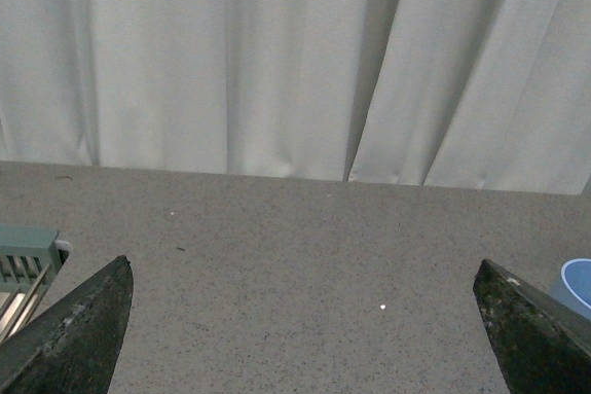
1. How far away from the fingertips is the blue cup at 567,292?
35.7 centimeters
